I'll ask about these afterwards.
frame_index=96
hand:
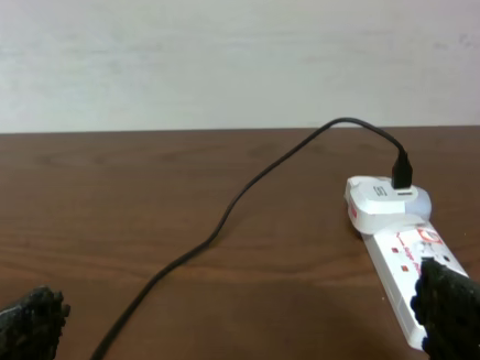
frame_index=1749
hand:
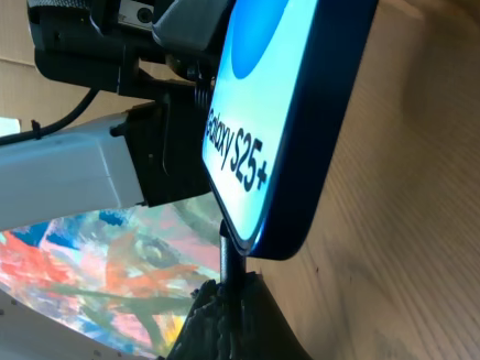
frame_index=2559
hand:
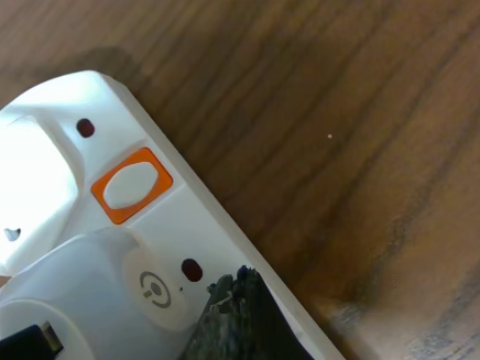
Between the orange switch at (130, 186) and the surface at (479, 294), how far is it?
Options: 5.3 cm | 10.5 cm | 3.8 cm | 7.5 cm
10.5 cm
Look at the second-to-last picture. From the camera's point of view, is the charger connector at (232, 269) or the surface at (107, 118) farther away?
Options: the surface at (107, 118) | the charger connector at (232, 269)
the surface at (107, 118)
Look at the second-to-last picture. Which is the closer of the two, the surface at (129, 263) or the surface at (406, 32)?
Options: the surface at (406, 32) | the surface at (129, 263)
the surface at (406, 32)
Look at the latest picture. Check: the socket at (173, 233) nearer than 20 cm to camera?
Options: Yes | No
Yes
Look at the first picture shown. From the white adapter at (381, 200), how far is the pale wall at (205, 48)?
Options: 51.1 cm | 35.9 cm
35.9 cm
